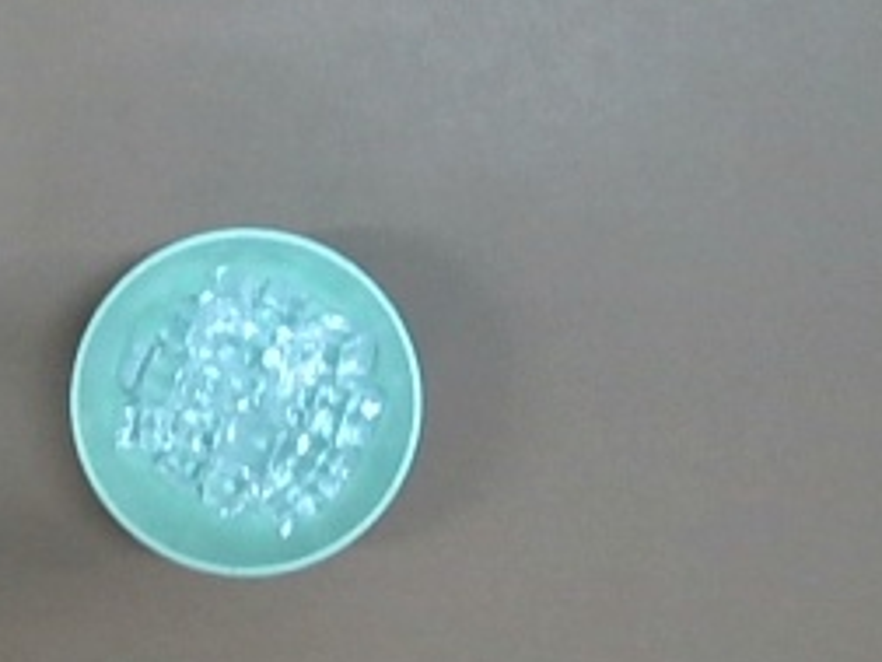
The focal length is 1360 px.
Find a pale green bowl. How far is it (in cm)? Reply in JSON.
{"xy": [148, 502], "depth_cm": 54.3}
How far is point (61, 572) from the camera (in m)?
0.582
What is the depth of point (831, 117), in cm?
55.3
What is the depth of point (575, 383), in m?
0.568
